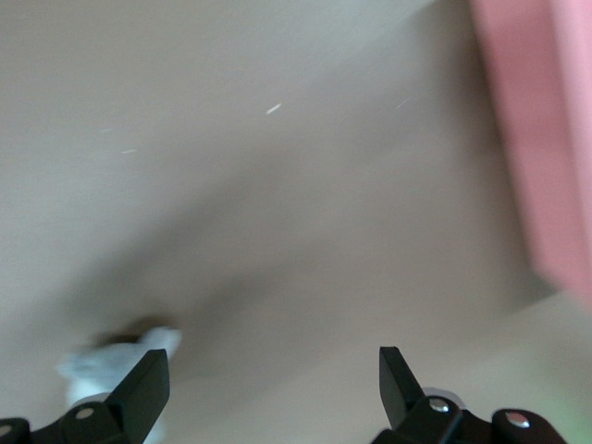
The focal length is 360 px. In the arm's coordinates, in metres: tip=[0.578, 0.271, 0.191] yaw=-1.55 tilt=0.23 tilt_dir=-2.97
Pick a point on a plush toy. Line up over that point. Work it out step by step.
Plush toy: pixel (91, 375)
Where the gripper would land: (277, 218)
Gap right in the picture ≈ -0.210 m
Gap up in the picture ≈ -0.174 m
Picture right, in the arm's axes = (cos(yaw), sin(yaw)) = (cos(-1.55), sin(-1.55)) = (0.021, -1.000)
Picture up, in the arm's axes = (-sin(yaw), cos(yaw)) = (1.000, 0.021)
Move = gap right × picture right + gap up × picture up = -0.210 × (0.021, -1.000) + (-0.174) × (1.000, 0.021) = (-0.178, 0.206) m
New position = tip + move = (0.578, 0.271) + (-0.178, 0.206) = (0.400, 0.477) m
Distance to move = √((-0.178)² + 0.206²) = 0.272 m
Lined up before moving (within 0.02 m)? 0.272 ≥ 0.02, so no
